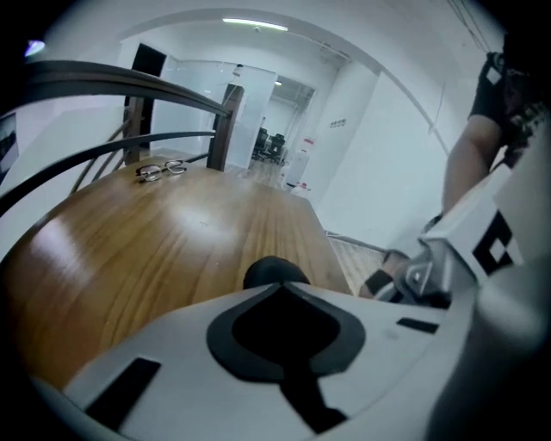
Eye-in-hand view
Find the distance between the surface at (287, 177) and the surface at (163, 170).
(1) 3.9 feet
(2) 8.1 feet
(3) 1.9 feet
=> 2
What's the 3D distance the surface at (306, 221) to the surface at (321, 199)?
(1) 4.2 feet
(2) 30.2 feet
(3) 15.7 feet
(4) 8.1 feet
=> 1
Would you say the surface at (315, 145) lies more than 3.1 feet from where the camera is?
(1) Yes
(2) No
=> 1
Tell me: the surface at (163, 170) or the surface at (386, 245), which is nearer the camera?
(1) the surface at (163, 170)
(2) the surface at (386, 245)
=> 1
